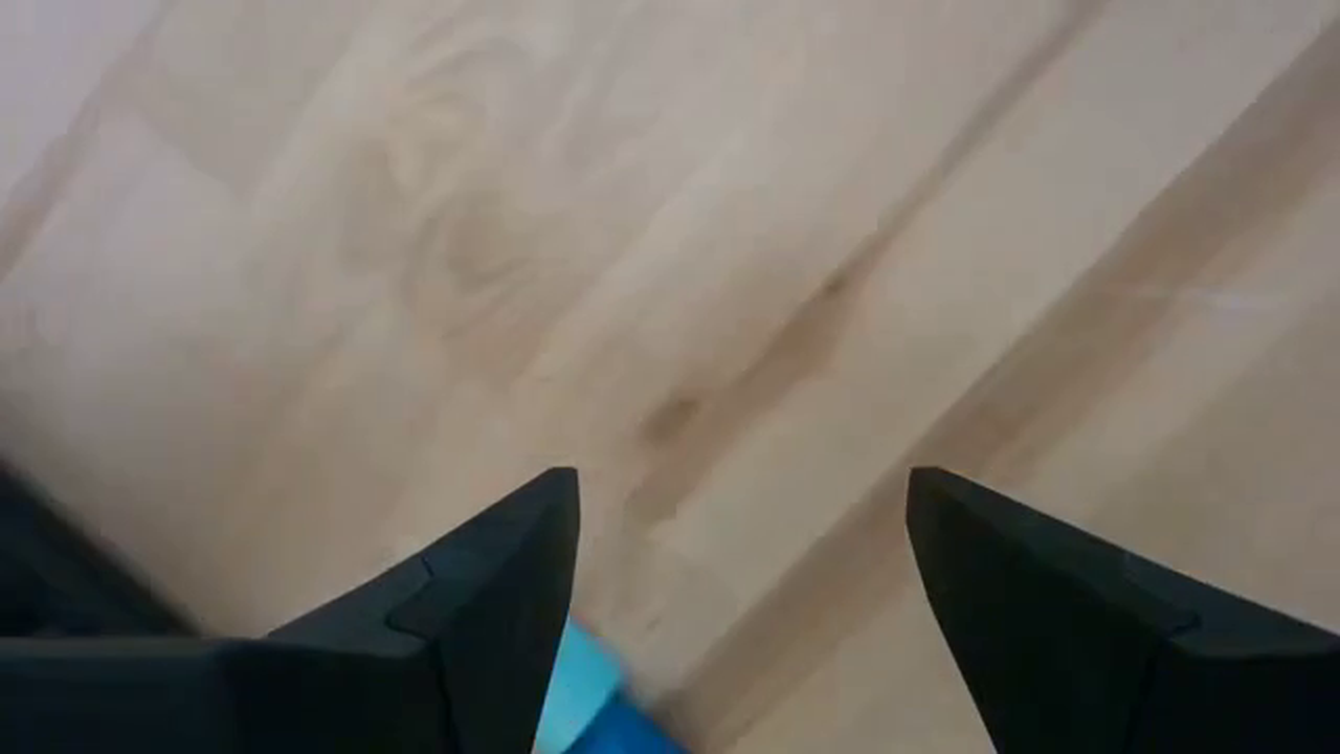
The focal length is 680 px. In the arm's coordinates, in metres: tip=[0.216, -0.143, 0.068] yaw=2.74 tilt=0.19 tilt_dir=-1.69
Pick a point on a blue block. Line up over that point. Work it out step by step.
Blue block: pixel (597, 702)
Where the gripper would land: (729, 406)
Gap right in the picture ≈ -0.037 m
Gap up in the picture ≈ -0.085 m
Picture right, in the arm's axes = (cos(yaw), sin(yaw)) = (cos(2.74), sin(2.74)) = (-0.920, 0.391)
Picture up, in the arm's axes = (-sin(yaw), cos(yaw)) = (-0.391, -0.920)
Move = gap right × picture right + gap up × picture up = -0.037 × (-0.920, 0.391) + (-0.085) × (-0.391, -0.920) = (0.067, 0.064) m
Target = tip + move = (0.216, -0.143) + (0.067, 0.064) = (0.283, -0.079) m
Distance to move = √(0.067² + 0.064²) = 0.093 m
Lined up before moving (within 0.02 m)? 0.093 ≥ 0.02, so no
